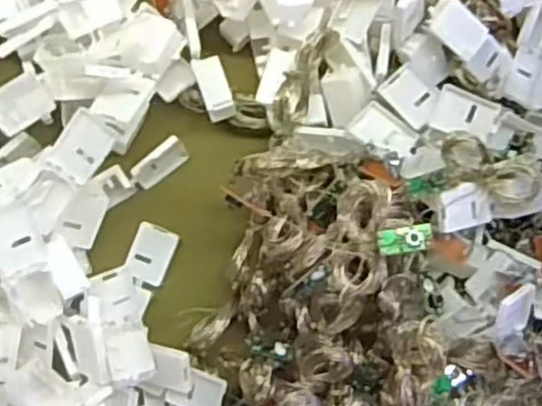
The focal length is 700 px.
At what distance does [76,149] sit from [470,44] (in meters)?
0.176

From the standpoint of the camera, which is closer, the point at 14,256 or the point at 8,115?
the point at 14,256

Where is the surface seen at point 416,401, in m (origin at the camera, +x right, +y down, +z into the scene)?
(0.064, 0.087, 0.295)

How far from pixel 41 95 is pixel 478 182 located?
0.191 m

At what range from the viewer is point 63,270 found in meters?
0.298

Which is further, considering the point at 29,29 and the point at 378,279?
the point at 29,29

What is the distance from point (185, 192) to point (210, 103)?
0.048 m

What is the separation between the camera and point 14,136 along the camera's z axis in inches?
12.76

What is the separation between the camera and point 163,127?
0.347 meters

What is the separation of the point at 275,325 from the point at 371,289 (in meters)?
0.059

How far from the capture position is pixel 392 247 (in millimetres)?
273

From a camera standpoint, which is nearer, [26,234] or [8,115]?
[26,234]

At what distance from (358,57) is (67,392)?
7.65 inches

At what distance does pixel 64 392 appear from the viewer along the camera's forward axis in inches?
11.09

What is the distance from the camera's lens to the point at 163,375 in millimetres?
302

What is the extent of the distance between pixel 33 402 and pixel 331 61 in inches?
7.90

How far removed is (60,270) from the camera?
0.976 ft

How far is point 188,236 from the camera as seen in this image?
0.343 metres

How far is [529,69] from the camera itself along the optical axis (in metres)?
0.332

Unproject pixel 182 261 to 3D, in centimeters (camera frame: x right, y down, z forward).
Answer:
(-4.2, 2.9, 34.2)

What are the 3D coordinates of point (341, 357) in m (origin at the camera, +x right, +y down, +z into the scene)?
(0.031, 0.068, 0.300)
